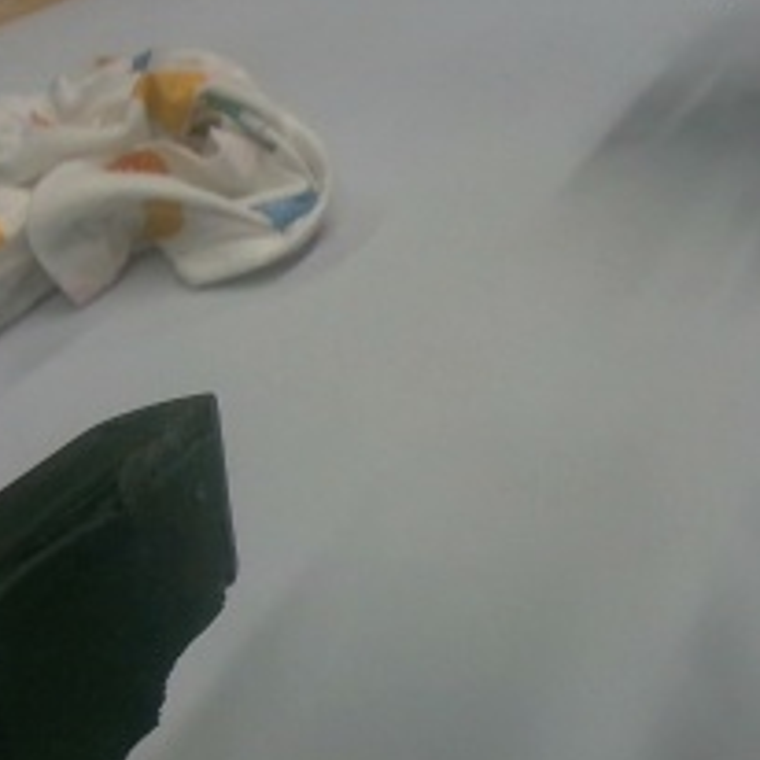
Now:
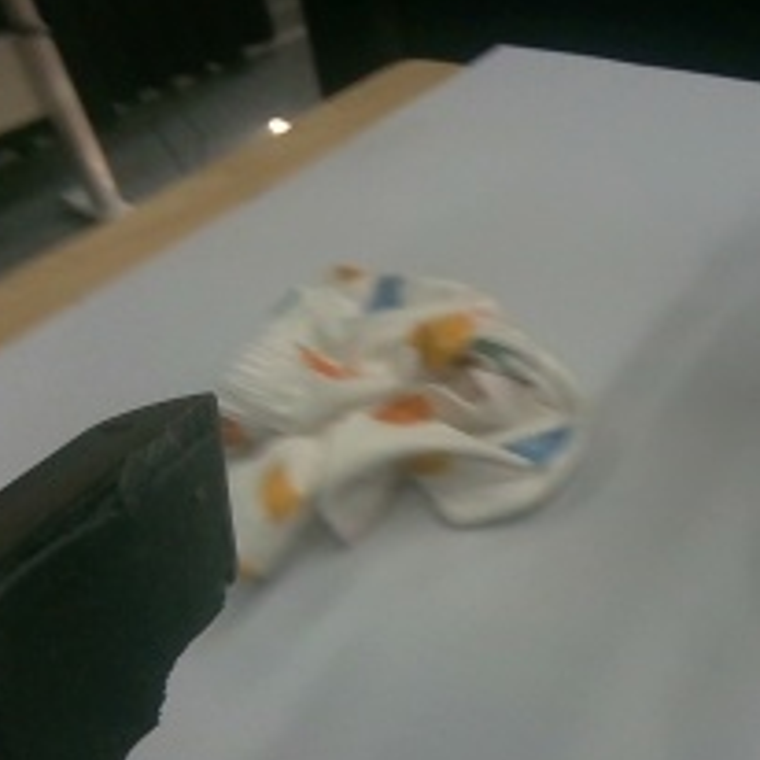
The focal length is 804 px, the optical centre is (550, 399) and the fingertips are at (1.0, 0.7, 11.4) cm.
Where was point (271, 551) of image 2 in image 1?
out of view
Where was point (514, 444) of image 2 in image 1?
[257, 205]
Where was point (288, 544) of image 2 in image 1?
out of view
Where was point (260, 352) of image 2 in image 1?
out of view
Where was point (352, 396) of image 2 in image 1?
[70, 146]
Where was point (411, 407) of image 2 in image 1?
[140, 162]
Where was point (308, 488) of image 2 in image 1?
[13, 228]
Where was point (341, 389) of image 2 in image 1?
[58, 138]
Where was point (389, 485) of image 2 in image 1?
[120, 245]
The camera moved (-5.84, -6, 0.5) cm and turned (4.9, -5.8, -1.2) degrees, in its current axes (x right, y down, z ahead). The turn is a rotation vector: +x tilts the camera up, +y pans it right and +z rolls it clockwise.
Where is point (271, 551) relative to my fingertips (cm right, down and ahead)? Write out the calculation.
Match in image 1: out of view, so can't triangulate
Depth by eye ≈ 24.0 cm
Right of the camera = (x - centre x) · depth / focal length = (271 - 550) · 24.0 / 804 = -8.3 cm
Down from the camera = (y - centre y) · depth / focal length = (551 - 399) · 24.0 / 804 = 4.5 cm
Offset = (right, down, depth) - fingertips = (-8.3, 4.5, 24.0) - (1.0, 0.7, 11.4) = (-9.3, 3.8, 12.6) cm
Between the fingers? no
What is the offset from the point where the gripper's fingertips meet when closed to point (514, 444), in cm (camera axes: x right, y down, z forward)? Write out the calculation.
Match in image 1: (257, 205)
Lens distortion: small
Without the rotation = (257, 205) rotated by (-4.9, 5.8, 1.2) degrees = (353, 276)
Parallax in y = 276 - 444 = -168 px
Pixels from centre = 276 - 399 = -123 px
Depth = (focal length · move down - pixels from centre · move ahead) / parallax = (804 · (-6) - (-123) · 0.5) / (-168) = (-4824 - (-61.5)) / (-168) = -4762.5 / (-168) = 28.3 cm
Right of the camera = (x - centre x) · depth / focal length = (514 - 550) · 28.3 / 804 = -1.3 cm
Down from the camera = (y - centre y) · depth / focal length = (444 - 399) · 28.3 / 804 = 1.6 cm
Offset = (right, down, depth) - fingertips = (-1.3, 1.6, 28.3) - (1.0, 0.7, 11.4) = (-2.3, 0.9, 16.9) cm
Between the fingers? no
